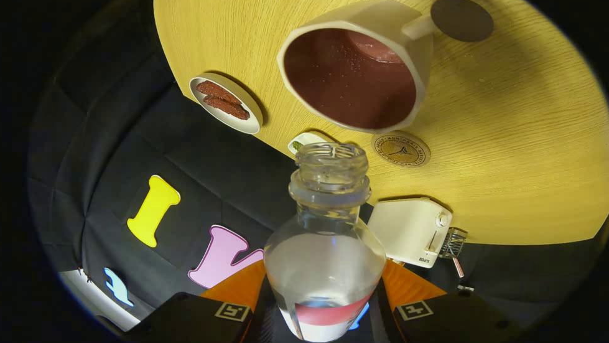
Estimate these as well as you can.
**How much deeper does the cup @ column 357, row 70 sit in the image than the bottle @ column 325, row 254? Give it in m.**
Roughly 0.067m.

**What's the straight distance from the bottle @ column 325, row 254 over to the cup @ column 357, row 70? Give it in m.**
It's about 0.158m.

**Estimate the distance that separates the point at column 396, row 216 and the point at column 340, row 221. Give it in m.**
Close to 0.387m.

